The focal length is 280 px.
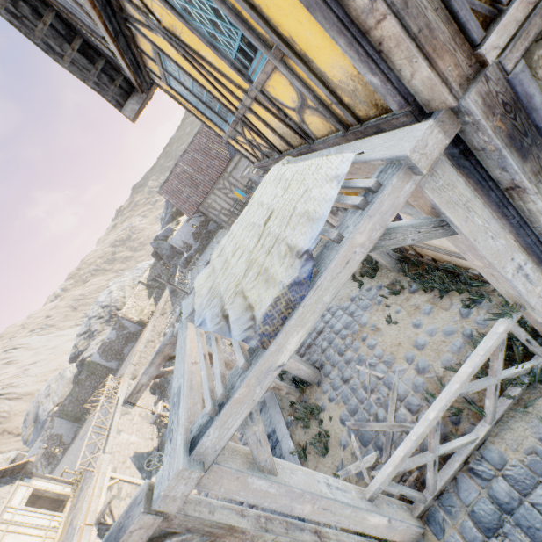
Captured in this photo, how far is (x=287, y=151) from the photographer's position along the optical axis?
4400 millimetres

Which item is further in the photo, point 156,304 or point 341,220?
point 156,304

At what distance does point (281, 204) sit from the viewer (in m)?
3.02

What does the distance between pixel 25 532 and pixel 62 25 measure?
21.4m

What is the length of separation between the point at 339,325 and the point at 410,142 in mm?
4762

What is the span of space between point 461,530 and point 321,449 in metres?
2.04

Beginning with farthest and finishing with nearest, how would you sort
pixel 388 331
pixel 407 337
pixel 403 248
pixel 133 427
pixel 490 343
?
pixel 133 427, pixel 403 248, pixel 388 331, pixel 407 337, pixel 490 343

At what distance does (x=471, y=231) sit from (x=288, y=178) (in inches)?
77.7

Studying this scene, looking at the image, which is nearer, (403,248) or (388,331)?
(388,331)

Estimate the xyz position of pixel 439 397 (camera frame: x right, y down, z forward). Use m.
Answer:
(1.72, 1.28, 2.85)

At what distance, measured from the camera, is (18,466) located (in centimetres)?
1626

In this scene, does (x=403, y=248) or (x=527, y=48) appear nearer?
(x=527, y=48)

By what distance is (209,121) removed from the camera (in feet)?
19.5

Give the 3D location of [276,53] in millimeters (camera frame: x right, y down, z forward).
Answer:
(44, -1775, 2265)

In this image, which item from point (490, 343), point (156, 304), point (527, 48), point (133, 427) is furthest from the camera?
point (156, 304)

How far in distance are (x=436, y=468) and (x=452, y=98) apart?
3531 mm

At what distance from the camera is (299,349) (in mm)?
6730

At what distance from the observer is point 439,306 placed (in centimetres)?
439

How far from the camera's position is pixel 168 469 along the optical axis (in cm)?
206

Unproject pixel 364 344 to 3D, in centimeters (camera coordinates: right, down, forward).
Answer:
(174, 136, 520)

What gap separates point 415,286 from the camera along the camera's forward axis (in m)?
4.97

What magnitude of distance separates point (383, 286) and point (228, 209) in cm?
1793

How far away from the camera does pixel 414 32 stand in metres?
1.51
